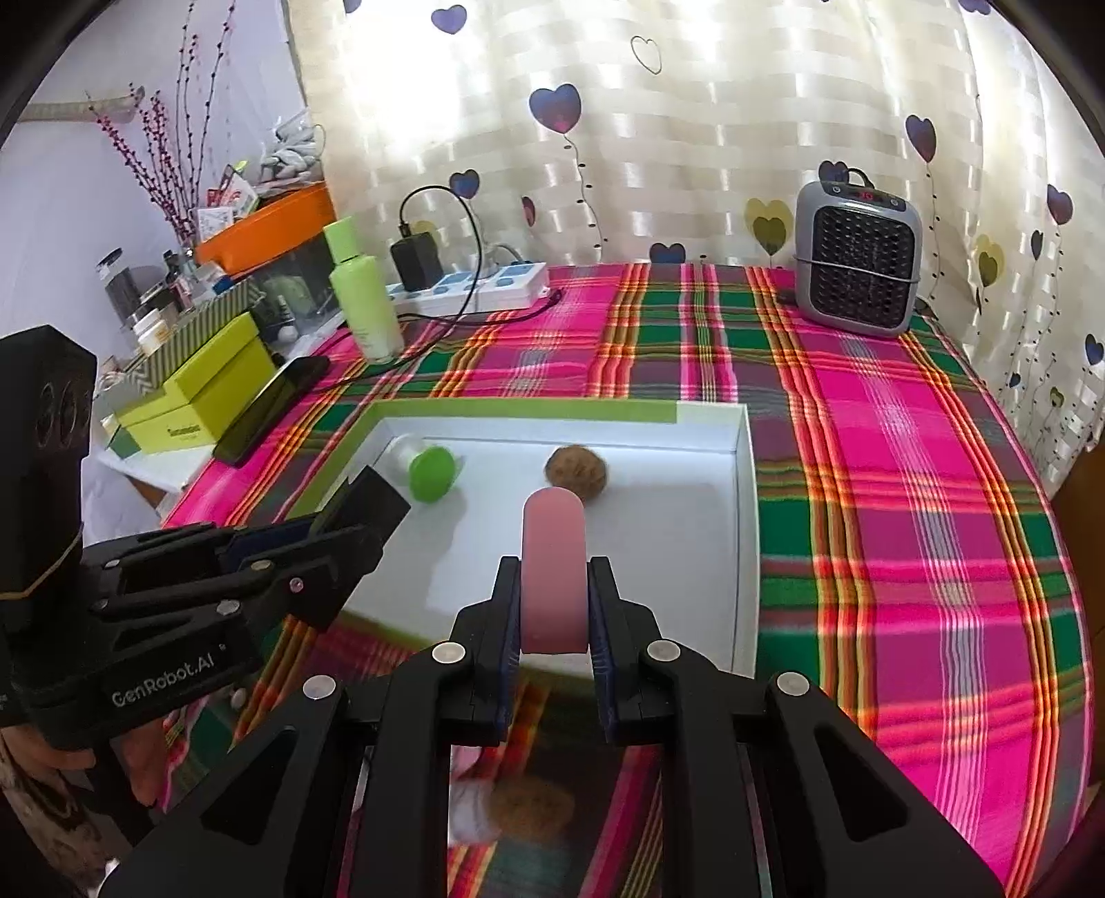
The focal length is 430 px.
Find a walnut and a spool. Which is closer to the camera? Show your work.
Walnut: pixel (577, 472), depth ≈ 21.2 cm
Spool: pixel (430, 472), depth ≈ 23.8 cm
Compare the depths: 21.2 < 23.8
Closer: walnut
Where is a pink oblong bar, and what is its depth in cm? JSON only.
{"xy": [553, 567], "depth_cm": 10.9}
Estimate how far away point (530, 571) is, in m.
0.108
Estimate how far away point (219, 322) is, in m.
0.393
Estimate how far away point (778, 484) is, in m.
0.207
